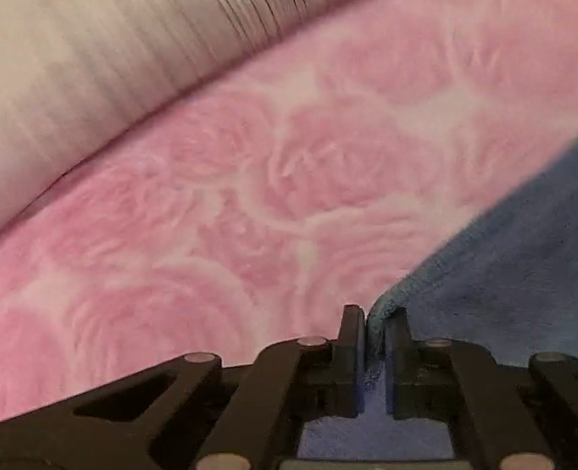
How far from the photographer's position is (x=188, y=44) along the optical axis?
0.434m

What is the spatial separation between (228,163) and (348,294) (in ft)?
0.509

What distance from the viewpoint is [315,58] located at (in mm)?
460

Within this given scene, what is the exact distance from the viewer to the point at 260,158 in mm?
403

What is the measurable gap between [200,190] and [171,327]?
11.4cm

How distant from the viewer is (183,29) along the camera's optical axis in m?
0.427

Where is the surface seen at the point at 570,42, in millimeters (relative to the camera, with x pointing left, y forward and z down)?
(-256, 404, -177)

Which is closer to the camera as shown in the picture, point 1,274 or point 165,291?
point 165,291

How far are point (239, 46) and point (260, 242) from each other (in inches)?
8.22

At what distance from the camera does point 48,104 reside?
15.77 inches

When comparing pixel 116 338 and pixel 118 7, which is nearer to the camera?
pixel 116 338

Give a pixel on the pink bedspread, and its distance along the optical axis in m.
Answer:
(260,167), 0.397 m

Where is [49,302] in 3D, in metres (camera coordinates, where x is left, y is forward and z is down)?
(0.188, 0.374, 0.054)

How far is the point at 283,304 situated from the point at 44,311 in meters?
0.194

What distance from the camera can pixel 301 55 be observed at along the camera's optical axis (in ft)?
1.532

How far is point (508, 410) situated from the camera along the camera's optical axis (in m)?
0.076

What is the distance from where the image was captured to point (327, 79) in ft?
1.441
